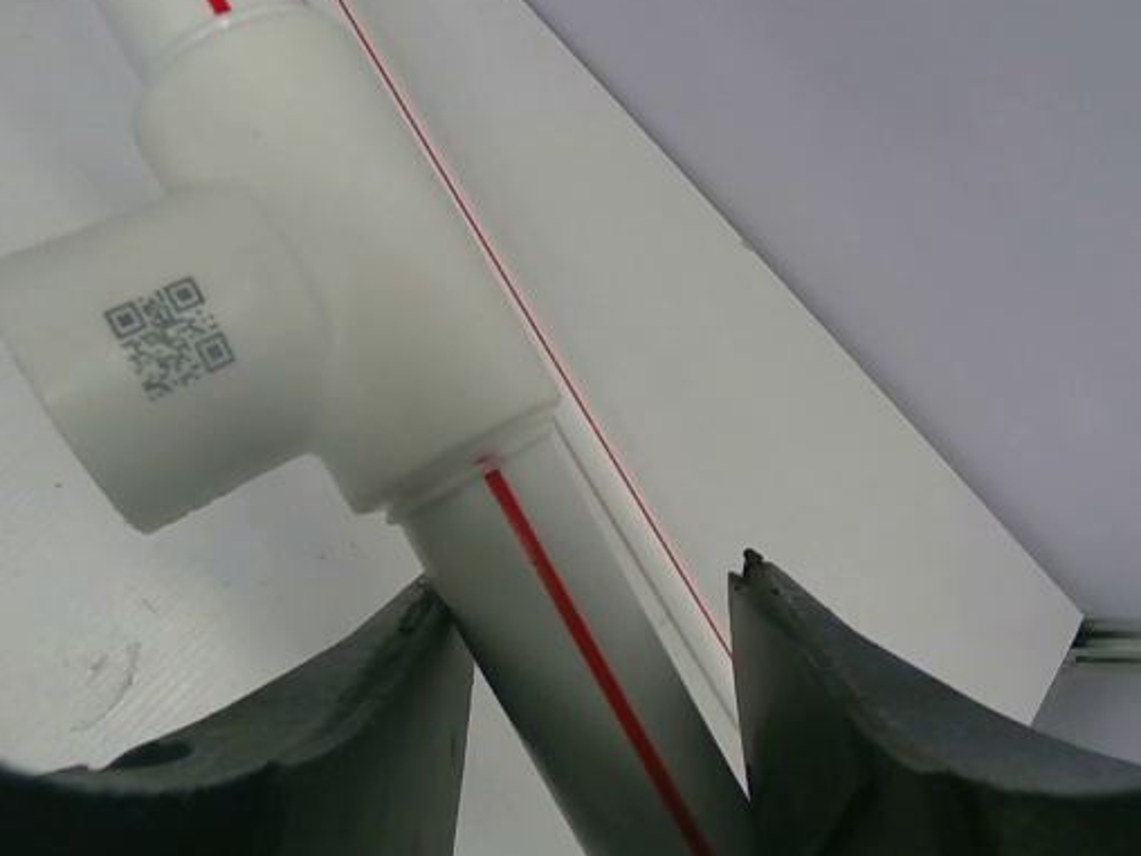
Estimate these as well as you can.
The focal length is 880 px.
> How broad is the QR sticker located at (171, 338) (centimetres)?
Around 1.0 cm, I'd say.
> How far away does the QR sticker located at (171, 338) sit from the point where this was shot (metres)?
Roughly 0.100 m from the viewpoint.
